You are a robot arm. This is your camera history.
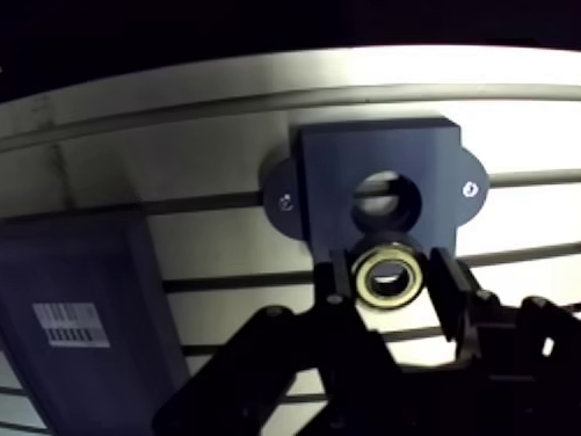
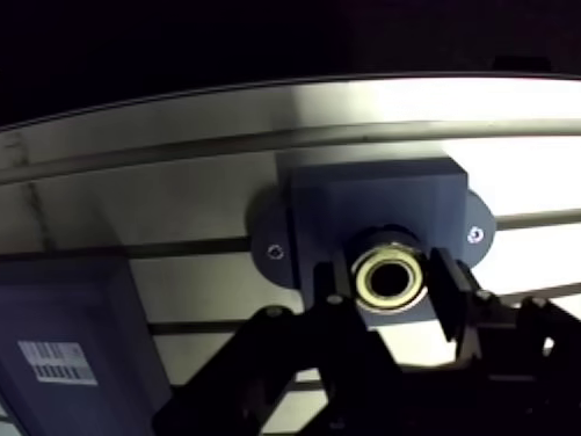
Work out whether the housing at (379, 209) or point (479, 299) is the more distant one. housing at (379, 209)
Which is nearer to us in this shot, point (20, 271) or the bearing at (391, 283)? bearing at (391, 283)
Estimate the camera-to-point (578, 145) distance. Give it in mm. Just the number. 191
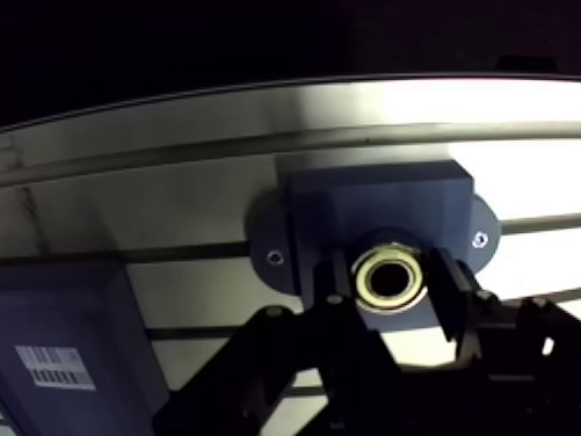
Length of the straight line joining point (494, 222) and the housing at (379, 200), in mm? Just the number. 62
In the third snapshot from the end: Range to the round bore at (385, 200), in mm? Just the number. 230
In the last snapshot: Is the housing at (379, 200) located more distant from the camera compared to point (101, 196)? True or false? False.
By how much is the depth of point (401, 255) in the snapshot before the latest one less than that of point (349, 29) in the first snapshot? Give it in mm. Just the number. 28
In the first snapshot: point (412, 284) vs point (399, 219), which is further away point (399, 219)
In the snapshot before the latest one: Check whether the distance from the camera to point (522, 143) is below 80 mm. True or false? False.
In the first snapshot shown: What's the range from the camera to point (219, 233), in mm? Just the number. 243
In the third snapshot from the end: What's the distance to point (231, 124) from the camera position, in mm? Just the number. 219
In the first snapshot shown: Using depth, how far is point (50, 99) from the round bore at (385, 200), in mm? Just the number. 191
